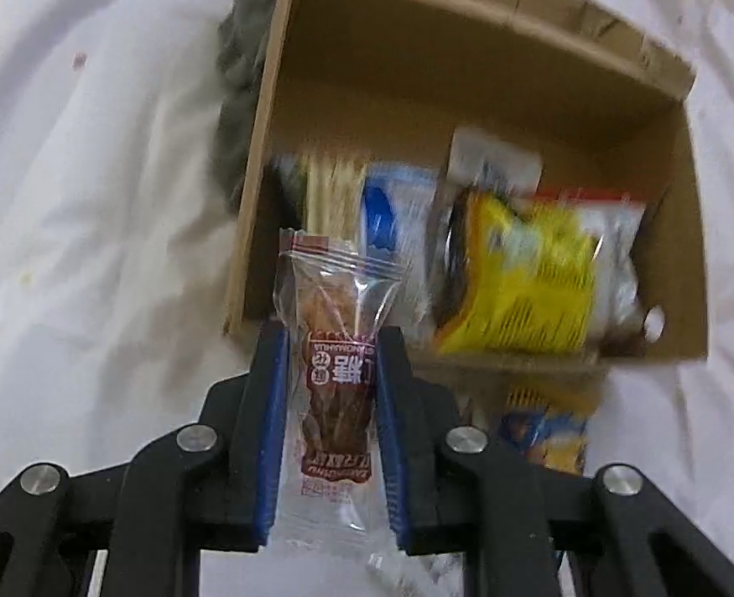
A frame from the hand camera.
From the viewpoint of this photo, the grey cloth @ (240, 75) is 0.330 m away.
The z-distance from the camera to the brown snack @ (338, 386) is 0.116 m.
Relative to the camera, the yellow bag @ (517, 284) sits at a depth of 0.256 m.
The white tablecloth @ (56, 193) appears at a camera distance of 0.271 m.
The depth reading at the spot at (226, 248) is 0.296 m.
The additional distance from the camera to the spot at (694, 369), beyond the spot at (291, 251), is 0.234 m.
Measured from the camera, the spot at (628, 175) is 0.348 m away.
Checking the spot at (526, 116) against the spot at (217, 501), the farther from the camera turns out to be the spot at (526, 116).
